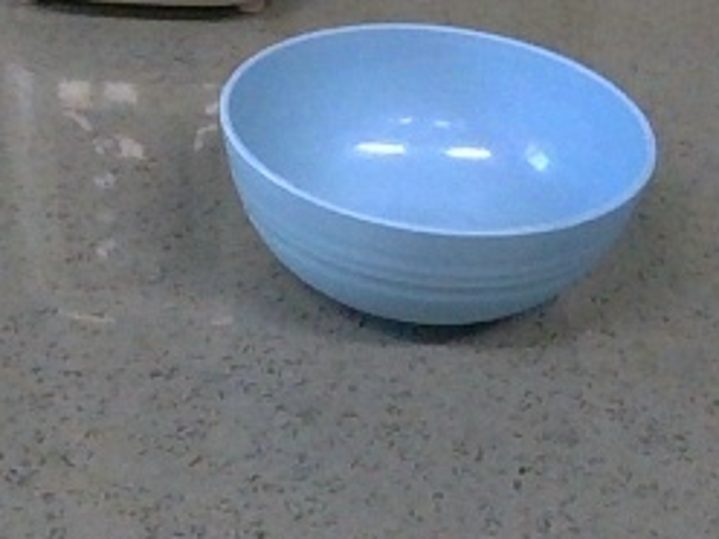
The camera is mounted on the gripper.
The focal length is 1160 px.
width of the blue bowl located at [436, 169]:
130 millimeters.
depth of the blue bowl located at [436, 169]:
426 millimeters.
